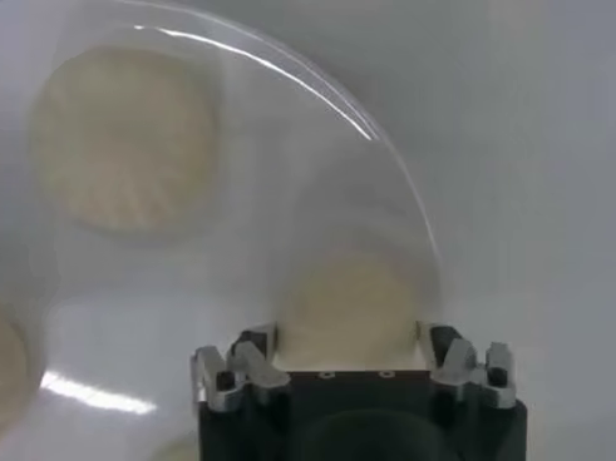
The spot at pixel (542, 441) lies at roughly 11 in from the camera.
In this photo, of the spot at pixel (394, 422) and the spot at pixel (90, 229), the more distant one is the spot at pixel (90, 229).
Looking at the spot at pixel (210, 117) and the spot at pixel (469, 196), the one further back is the spot at pixel (469, 196).
